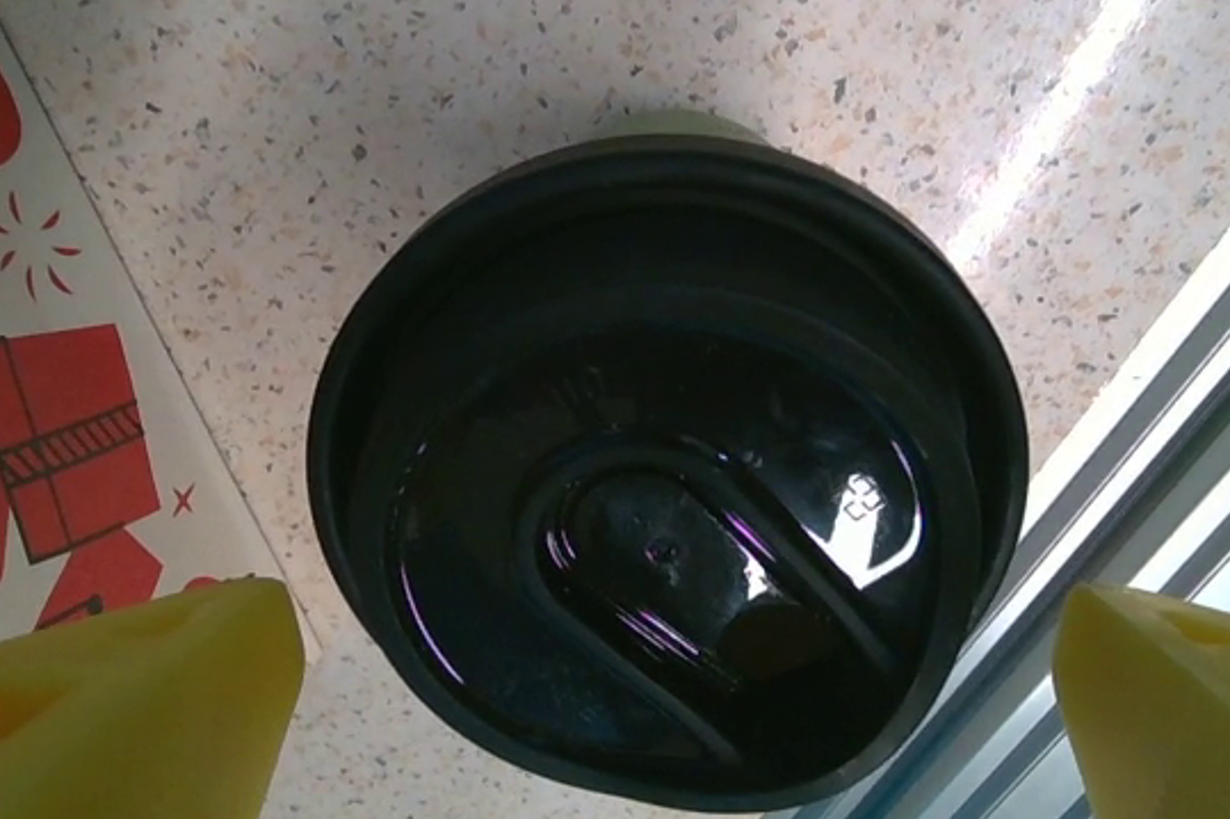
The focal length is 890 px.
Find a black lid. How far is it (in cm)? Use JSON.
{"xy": [669, 448], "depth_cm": 9.5}
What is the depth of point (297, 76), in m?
0.20
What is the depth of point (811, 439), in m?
0.10
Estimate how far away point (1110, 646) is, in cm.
8.2
